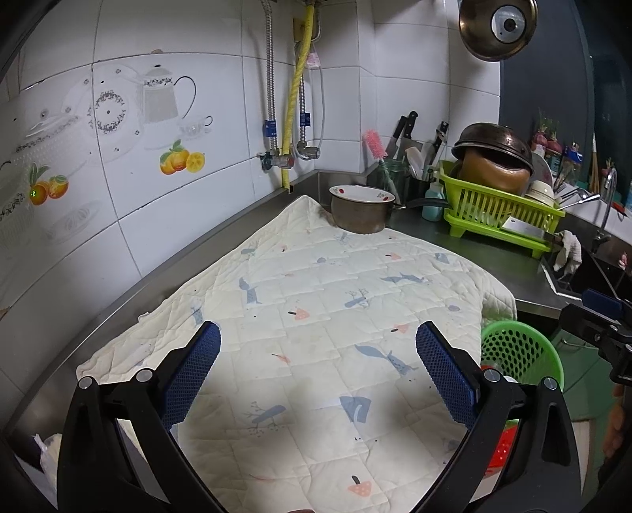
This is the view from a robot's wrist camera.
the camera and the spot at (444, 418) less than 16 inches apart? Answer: Yes
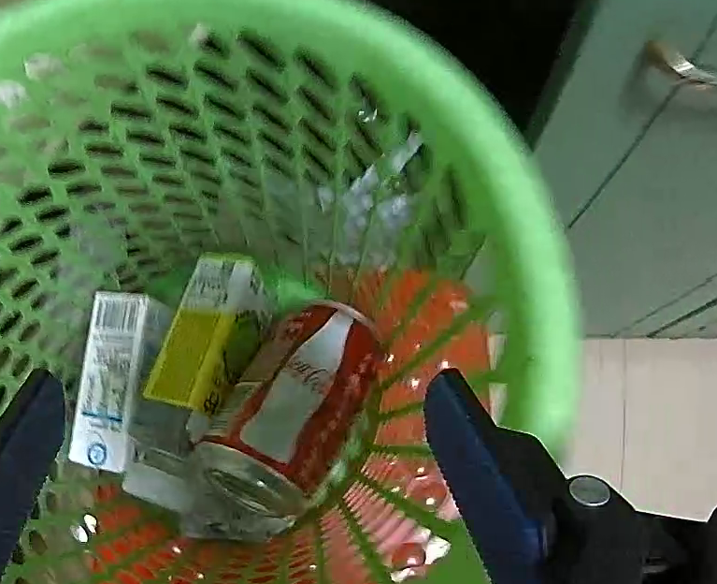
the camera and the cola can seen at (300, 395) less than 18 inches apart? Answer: Yes
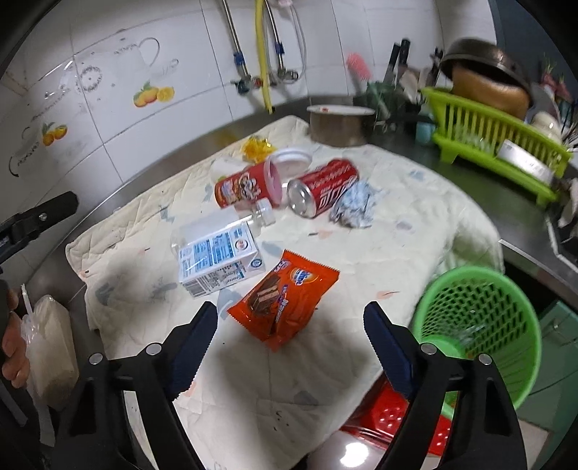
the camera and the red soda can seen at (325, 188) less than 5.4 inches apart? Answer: No
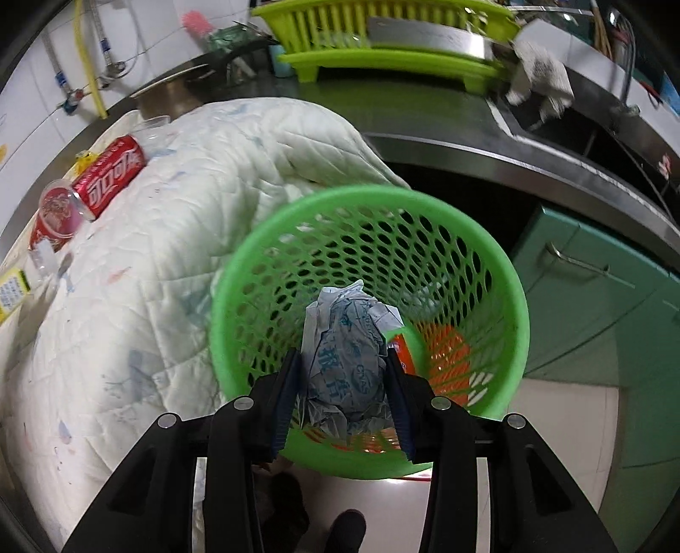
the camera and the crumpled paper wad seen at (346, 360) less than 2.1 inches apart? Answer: No
